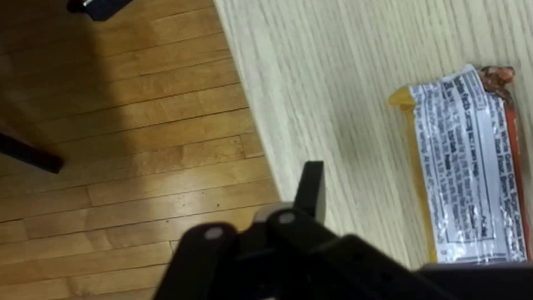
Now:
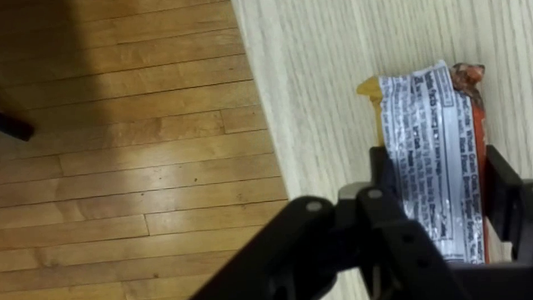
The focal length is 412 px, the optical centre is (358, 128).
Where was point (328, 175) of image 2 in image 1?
[334, 215]
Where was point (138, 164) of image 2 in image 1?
[162, 192]
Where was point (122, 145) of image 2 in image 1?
[147, 173]
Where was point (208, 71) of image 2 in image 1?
[226, 97]
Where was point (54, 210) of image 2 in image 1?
[84, 240]
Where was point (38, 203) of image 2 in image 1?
[69, 233]
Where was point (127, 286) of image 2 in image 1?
out of view
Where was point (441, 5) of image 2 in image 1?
[441, 38]
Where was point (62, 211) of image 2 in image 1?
[92, 241]
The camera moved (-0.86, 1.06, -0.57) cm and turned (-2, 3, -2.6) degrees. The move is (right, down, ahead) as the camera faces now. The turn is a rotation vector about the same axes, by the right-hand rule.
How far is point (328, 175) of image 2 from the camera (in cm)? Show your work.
In image 1: (334, 215)
Lens distortion: small
With the camera's turn undone = (334, 215) rotated by (2, -3, 2.6) degrees = (309, 199)
Disparity in y = 199 − 175 = 24 px
Pixels from centre = 199 − 128 = 71 px
Depth = (focal length × move down − pixels from centre × move ahead) / disparity = (412 × 1.06 − 71 × (-0.57)) / 24 = (436.72 − (-40.47)) / 24 = 477.19 / 24 = 19.9 cm
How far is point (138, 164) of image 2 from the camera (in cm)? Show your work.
In image 1: (162, 192)
Lens distortion: small
With the camera's turn undone = (162, 192) rotated by (2, -3, 2.6) degrees = (133, 169)
Disparity in x = 133 − 138 = -5 px, too small to triangulate
Estimated depth ≈ 98.8 cm
